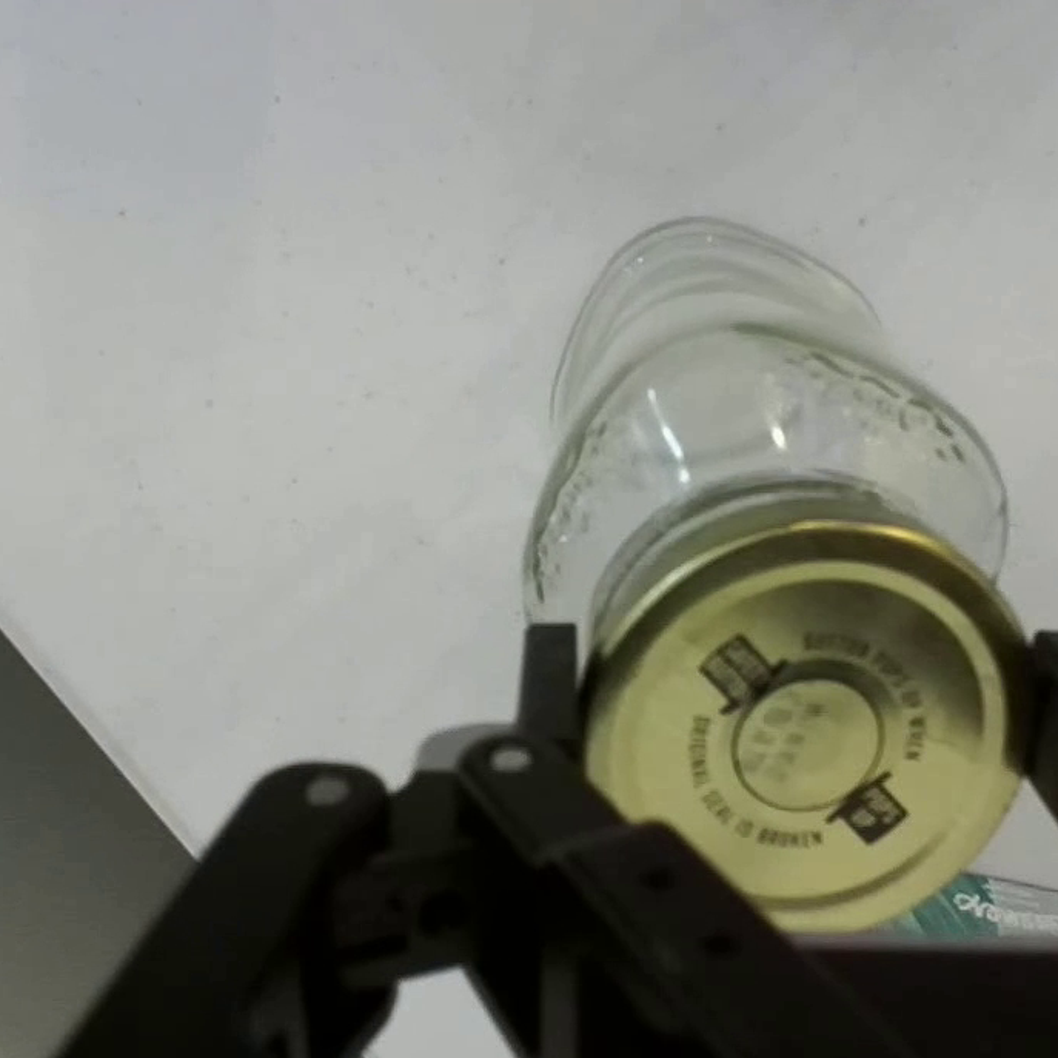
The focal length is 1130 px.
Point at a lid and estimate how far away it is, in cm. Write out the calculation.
Location: (809, 687)
Edges: (645, 580), (994, 828)
Size in the image = √((994 - 645)² + (828 - 580)²) = 428 px
Real size ≈ 6.3 cm
Distance from the camera = focal length · real size / size in the image = 1130 · 6.3 / 428 = 16.6 cm
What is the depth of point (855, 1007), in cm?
7.7
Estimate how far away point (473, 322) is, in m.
0.322
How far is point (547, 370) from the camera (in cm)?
32.8
